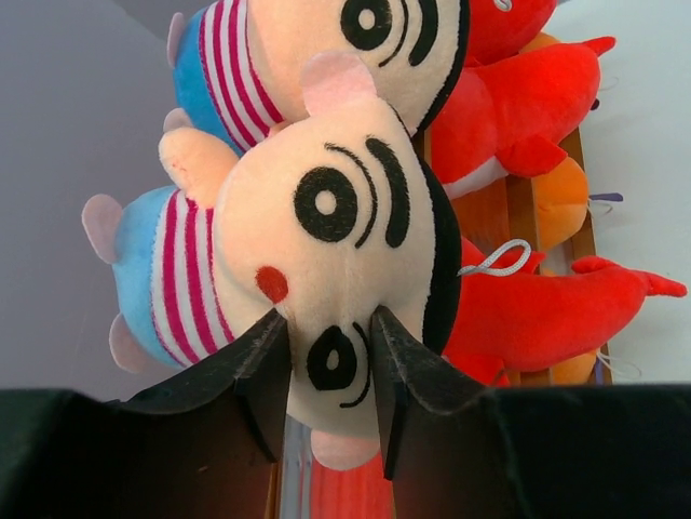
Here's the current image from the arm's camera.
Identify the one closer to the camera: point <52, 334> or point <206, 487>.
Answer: point <206, 487>
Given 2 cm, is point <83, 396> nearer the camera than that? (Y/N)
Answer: N
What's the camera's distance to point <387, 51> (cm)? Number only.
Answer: 17.1
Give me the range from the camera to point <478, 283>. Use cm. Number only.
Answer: 26.2
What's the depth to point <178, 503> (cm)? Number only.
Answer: 6.1
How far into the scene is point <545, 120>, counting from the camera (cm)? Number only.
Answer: 28.6
